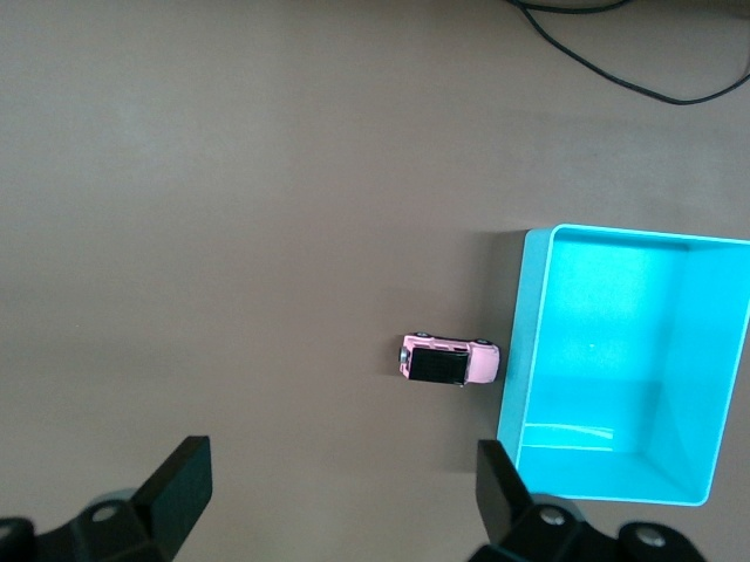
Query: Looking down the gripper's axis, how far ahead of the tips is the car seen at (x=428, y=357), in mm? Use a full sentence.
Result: The along-axis distance from the fingertips to the car seen at (x=428, y=357) works out to 383 millimeters.
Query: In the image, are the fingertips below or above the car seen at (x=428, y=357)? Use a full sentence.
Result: In the image, the fingertips are below the car seen at (x=428, y=357).
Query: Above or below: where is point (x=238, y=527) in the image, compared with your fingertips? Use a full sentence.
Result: Point (x=238, y=527) appears below the fingertips in the image.
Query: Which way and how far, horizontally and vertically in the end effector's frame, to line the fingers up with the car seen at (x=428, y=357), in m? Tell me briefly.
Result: The gripper should go 0.076 meters right and 0.076 meters down.
